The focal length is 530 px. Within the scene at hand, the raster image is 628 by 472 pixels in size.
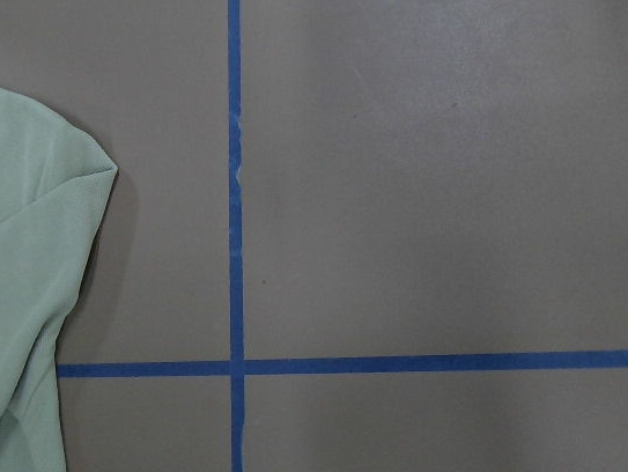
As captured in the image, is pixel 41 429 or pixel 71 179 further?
pixel 71 179

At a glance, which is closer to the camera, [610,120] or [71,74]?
[610,120]

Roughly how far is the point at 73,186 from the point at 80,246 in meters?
0.048

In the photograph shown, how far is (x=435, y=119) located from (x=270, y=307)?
6.63 inches

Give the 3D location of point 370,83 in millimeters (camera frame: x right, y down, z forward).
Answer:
(39, -106, 372)

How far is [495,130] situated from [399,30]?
0.098m

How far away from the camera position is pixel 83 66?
1.431 ft

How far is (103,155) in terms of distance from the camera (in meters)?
0.416

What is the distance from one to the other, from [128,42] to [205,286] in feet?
0.691

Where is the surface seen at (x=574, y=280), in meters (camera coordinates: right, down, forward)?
(0.156, 0.027, 0.322)

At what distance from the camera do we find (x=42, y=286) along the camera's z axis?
405 millimetres

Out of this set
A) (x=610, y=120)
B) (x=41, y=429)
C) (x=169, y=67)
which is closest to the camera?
(x=610, y=120)

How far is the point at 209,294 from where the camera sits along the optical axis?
379 mm

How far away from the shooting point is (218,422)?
0.364m

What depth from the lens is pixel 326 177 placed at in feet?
1.213

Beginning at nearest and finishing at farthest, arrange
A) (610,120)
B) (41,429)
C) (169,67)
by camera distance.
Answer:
(610,120) → (41,429) → (169,67)

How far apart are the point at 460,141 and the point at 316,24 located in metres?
0.138

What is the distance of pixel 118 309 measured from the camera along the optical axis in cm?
39.5

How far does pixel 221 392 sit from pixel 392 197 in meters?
0.176

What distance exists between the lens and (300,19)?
1.289 feet

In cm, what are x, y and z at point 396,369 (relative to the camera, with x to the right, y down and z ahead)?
(5.2, 8.5, 34.0)

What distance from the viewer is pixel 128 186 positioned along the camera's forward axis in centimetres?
40.9

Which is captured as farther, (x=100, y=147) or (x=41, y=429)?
(x=100, y=147)
